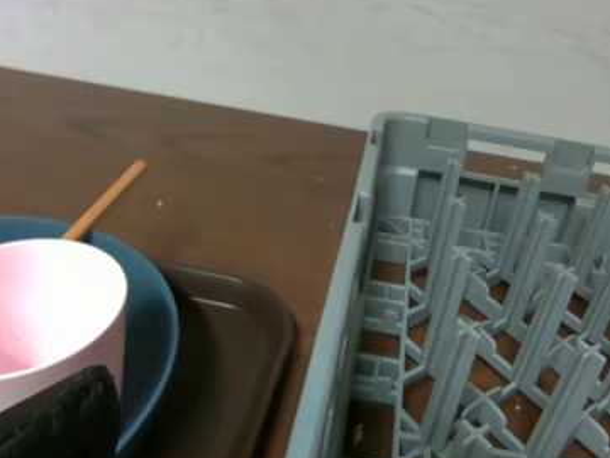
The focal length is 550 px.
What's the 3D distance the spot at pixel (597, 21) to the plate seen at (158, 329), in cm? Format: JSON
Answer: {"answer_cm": 45.8}
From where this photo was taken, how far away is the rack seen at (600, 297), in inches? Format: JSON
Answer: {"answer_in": 12.6}
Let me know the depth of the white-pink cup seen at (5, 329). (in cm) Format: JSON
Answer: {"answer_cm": 25.6}
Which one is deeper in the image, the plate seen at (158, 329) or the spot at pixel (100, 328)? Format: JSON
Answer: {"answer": "plate seen at (158, 329)"}
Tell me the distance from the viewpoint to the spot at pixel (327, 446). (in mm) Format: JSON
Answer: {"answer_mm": 199}
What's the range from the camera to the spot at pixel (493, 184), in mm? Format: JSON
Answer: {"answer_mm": 344}
